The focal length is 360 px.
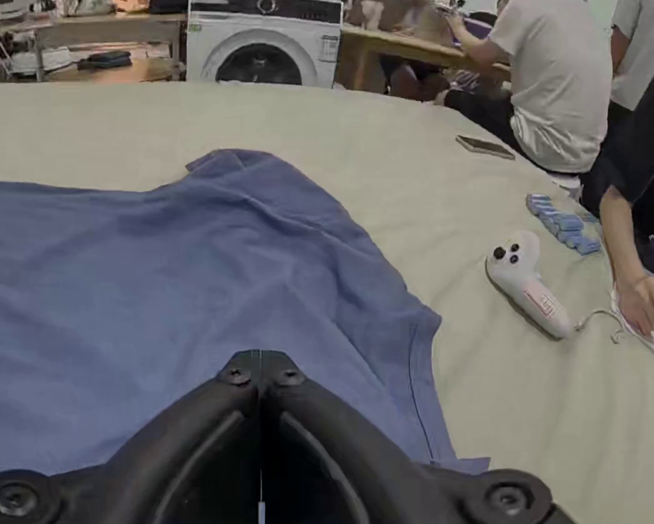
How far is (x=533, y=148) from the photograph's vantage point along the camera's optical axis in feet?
3.505

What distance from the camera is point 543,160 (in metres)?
1.076

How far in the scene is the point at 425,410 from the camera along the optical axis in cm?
24.4

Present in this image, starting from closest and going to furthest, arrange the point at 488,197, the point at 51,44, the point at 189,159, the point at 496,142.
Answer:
1. the point at 189,159
2. the point at 488,197
3. the point at 496,142
4. the point at 51,44

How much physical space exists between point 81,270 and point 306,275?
7.94 inches

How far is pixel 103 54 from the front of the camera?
1.488 meters

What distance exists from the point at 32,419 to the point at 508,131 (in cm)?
139.9

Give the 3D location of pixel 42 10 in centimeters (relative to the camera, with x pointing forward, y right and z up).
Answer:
(202.8, -269.2, 236.8)

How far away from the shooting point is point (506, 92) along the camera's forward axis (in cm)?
118.7

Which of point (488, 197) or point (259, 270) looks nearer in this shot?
point (259, 270)

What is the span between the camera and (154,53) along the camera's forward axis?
172.7cm

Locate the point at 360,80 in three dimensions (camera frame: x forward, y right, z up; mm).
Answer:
(1313, 158, 722)

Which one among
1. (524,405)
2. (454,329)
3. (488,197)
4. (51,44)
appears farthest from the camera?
(51,44)

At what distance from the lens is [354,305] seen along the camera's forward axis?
0.986ft

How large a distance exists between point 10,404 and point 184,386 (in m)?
0.123

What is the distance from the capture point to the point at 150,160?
0.440m

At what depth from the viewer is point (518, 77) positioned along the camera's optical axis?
104.4 cm

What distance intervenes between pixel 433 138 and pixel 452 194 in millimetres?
271

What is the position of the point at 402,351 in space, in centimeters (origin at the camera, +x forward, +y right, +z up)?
(27.5, 6.0, -7.1)

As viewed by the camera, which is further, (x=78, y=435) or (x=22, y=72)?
(x=22, y=72)

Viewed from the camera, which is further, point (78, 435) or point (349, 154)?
point (349, 154)

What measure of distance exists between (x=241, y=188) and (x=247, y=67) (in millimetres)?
1100

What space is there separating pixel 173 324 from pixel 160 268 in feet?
0.210
